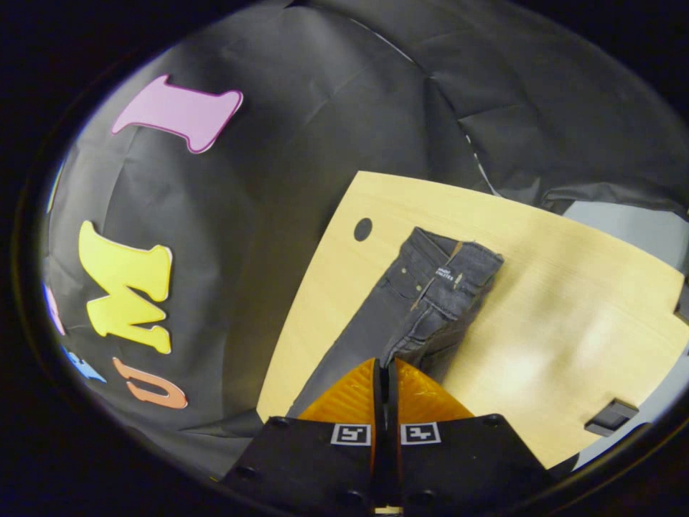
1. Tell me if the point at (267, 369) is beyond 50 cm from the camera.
yes
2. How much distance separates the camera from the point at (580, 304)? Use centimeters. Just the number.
14.8
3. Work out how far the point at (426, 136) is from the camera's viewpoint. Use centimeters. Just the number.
54.8
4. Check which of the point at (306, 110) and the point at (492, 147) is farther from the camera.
point at (492, 147)
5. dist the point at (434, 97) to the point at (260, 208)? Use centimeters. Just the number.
59.7
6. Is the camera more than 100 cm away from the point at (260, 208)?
no
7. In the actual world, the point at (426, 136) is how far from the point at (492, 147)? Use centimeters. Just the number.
32.3
